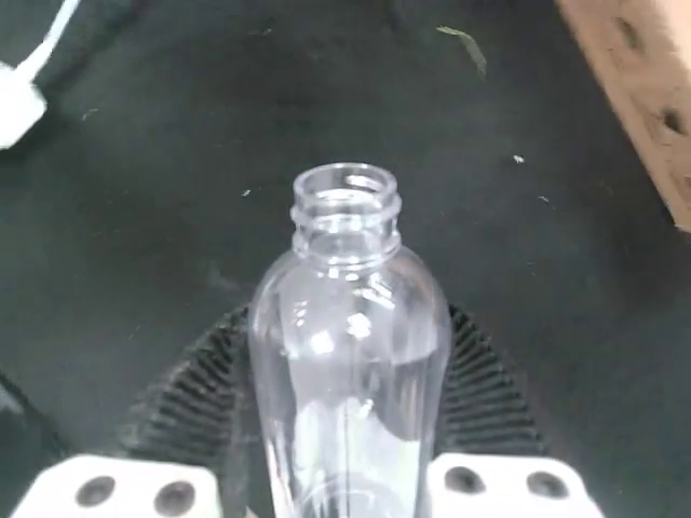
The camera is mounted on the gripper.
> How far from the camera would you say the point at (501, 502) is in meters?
0.07 m
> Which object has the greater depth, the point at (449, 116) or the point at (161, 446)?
the point at (449, 116)
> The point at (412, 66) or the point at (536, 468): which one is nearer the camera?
the point at (536, 468)
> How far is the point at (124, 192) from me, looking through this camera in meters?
0.20 m
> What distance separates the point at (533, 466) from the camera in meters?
0.08 m
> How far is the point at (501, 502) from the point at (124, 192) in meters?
0.18 m
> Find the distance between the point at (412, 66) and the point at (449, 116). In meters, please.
0.02 m
